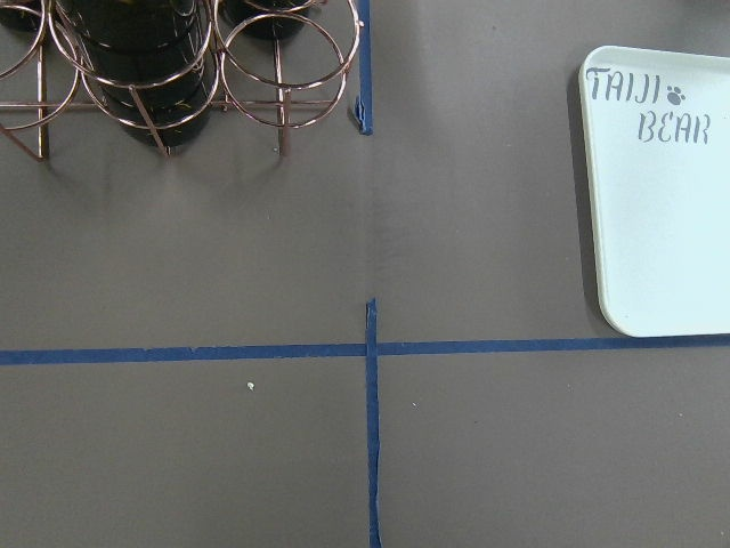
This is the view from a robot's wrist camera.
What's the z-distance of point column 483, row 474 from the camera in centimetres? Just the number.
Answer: 42.1
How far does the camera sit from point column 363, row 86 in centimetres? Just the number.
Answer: 44.2
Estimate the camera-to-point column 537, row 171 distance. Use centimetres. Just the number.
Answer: 46.5
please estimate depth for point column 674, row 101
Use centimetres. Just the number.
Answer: 50.5
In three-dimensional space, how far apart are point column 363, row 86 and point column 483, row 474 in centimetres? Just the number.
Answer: 33.0
